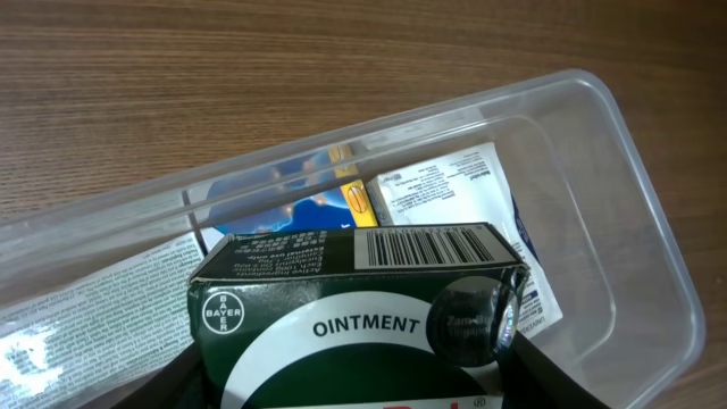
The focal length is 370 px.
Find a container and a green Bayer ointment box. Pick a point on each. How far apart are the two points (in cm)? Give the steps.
Container: at (625, 341), depth ≈ 27.0 cm
Green Bayer ointment box: at (349, 318), depth ≈ 6.7 cm
Offset in the image plane ≈ 21.1 cm
Depth offset = 27.0 − 6.7 = 20.3 cm
Total distance = √(offset in the image plane² + depth offset²) = √(21.1² + 20.3²) = 29.3 cm
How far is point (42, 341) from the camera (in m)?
0.135
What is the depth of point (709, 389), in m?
0.288
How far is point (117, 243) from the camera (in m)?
0.180
